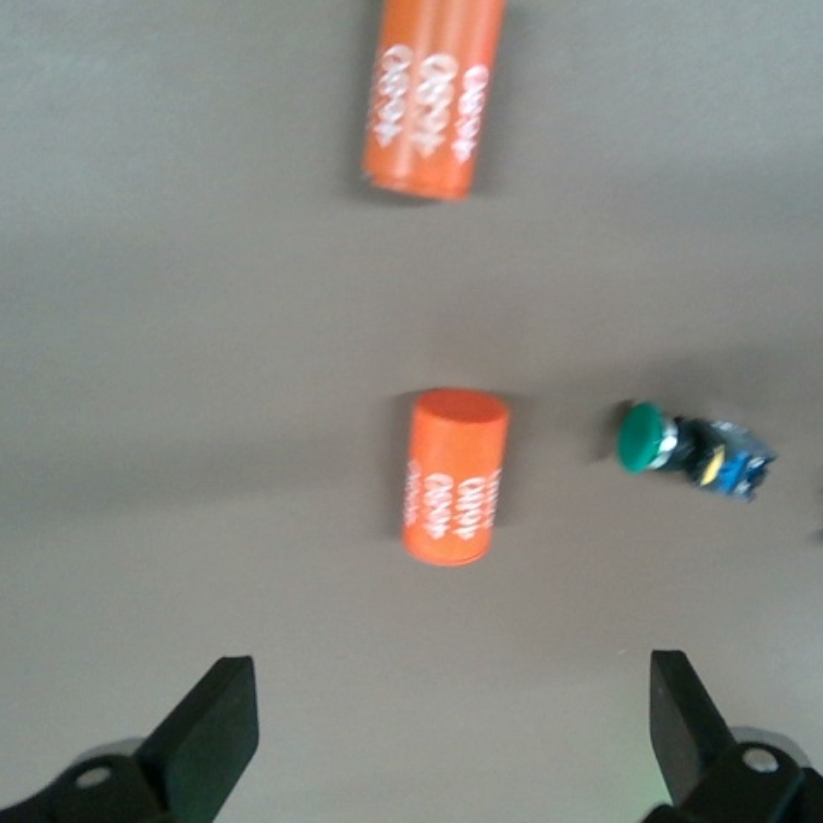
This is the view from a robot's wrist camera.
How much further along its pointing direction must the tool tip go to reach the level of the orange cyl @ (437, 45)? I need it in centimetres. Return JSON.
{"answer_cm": 10.3}
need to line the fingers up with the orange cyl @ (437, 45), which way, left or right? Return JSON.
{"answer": "left"}
